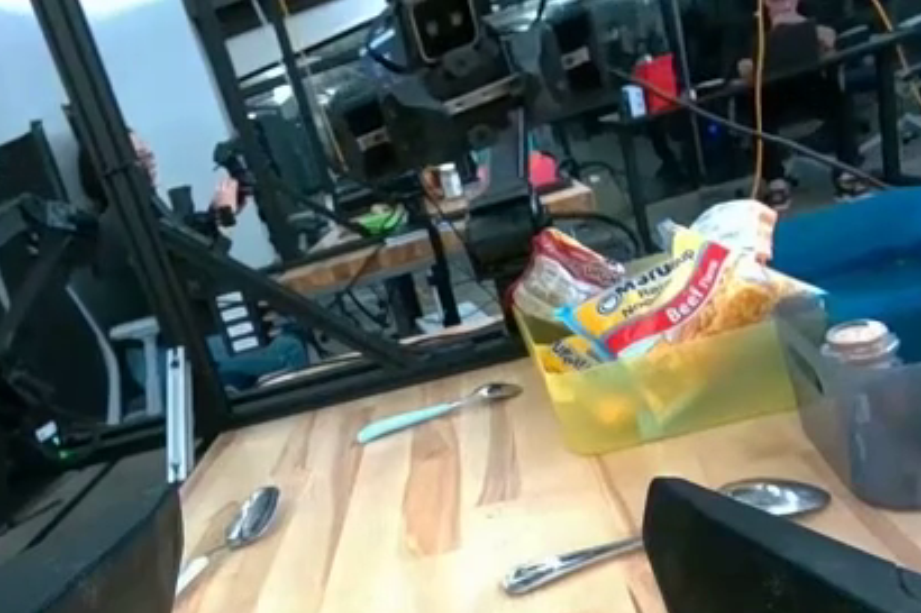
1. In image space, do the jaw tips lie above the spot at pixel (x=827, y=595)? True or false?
True.
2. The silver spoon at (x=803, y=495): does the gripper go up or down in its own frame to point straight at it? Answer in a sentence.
For pointing at the silver spoon at (x=803, y=495), the required vertical shift in the gripper frame is down.
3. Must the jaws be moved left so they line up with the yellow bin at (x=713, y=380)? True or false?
false
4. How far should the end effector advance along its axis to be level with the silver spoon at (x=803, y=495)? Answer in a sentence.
The remaining forward travel before the fingers are even with the silver spoon at (x=803, y=495) is 26 centimeters.
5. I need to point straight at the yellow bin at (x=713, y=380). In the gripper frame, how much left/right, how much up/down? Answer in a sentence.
The in-plane displacement from the gripper axis to the yellow bin at (x=713, y=380) amounts to 22 centimeters to the right and 10 centimeters down.
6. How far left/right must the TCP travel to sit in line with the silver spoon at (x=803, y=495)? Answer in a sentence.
The lateral shift required before the jaws line up with the silver spoon at (x=803, y=495) is 23 centimeters to the right.
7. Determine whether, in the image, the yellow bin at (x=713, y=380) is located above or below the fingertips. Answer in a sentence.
In the image, the yellow bin at (x=713, y=380) is above the fingertips.
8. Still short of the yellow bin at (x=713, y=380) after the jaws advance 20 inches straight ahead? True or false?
false
